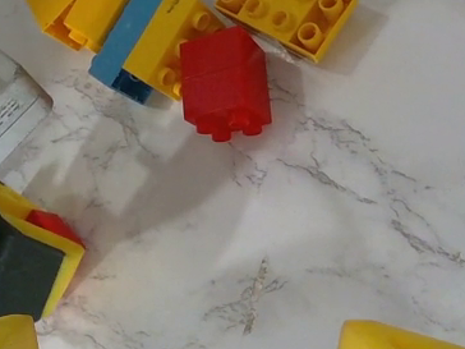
Query: For the shortest reach from an image edge to the blue brick at (106,65), should the arm enter from the left or right edge?
Result: left
Query: From the camera's point of view, which way should the gripper move to reach the blue brick at (106,65), left or right?
Result: left
